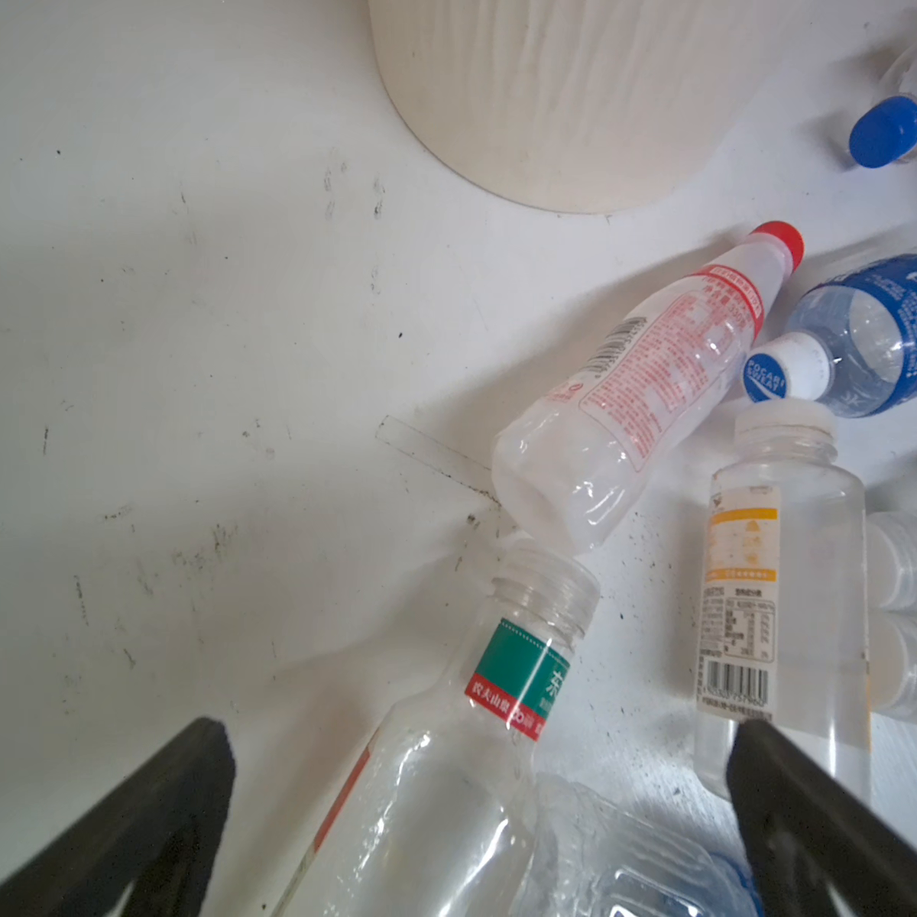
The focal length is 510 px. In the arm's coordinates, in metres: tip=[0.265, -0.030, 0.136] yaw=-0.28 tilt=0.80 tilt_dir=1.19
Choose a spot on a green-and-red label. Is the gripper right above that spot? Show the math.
Green-and-red label: at (521, 670)
Spot straight below the gripper: (450, 706)
Gap right in the image ~ 0.024 m
Gap up in the image ~ 0.011 m
Image right, in the arm's axes = (cos(yaw), sin(yaw)) = (cos(-0.28), sin(-0.28)) = (0.961, -0.276)
Image up, in the arm's axes = (-sin(yaw), cos(yaw)) = (0.276, 0.961)
Move = gap right * image right + gap up * image up = 0.024 * (0.961, -0.276) + 0.011 * (0.276, 0.961) = (0.026, 0.004) m
Goal = tip + move = (0.265, -0.030) + (0.026, 0.004) = (0.291, -0.026) m
Distance to move = sqrt(0.026**2 + 0.004**2) = 0.026 m
Lined up (within 0.02 m)? 0.026 >= 0.02, so no
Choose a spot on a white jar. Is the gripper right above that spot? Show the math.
White jar: at (572, 103)
Spot straight below the gripper: (450, 706)
Gap right in the image ~ 0.047 m
Gap up in the image ~ 0.223 m
Image right, in the arm's axes = (cos(yaw), sin(yaw)) = (cos(-0.28), sin(-0.28)) = (0.961, -0.276)
Image up, in the arm's axes = (-sin(yaw), cos(yaw)) = (0.276, 0.961)
Move = gap right * image right + gap up * image up = 0.047 * (0.961, -0.276) + 0.223 * (0.276, 0.961) = (0.107, 0.201) m
Goal = tip + move = (0.265, -0.030) + (0.107, 0.201) = (0.372, 0.171) m
Distance to move = sqrt(0.107**2 + 0.201**2) = 0.228 m
Lined up (within 0.02 m)? 0.228 >= 0.02, so no
